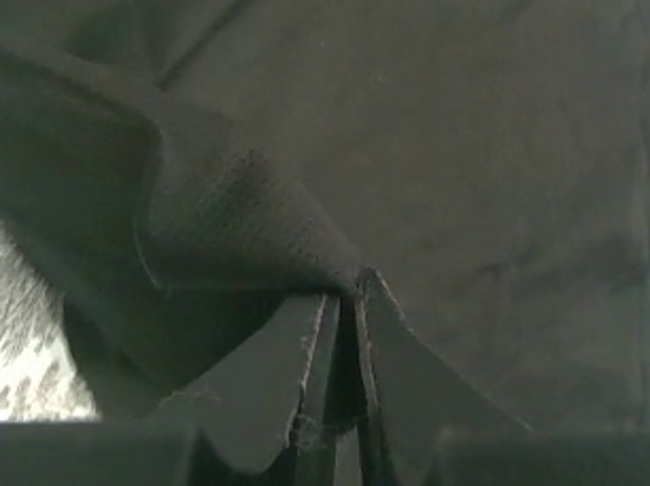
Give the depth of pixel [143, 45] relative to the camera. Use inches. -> Approx. 9.0 in.
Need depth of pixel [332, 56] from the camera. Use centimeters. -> Approx. 27.9 cm.
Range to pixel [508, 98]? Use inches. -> Approx. 13.6 in.
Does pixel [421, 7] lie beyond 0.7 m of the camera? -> No.
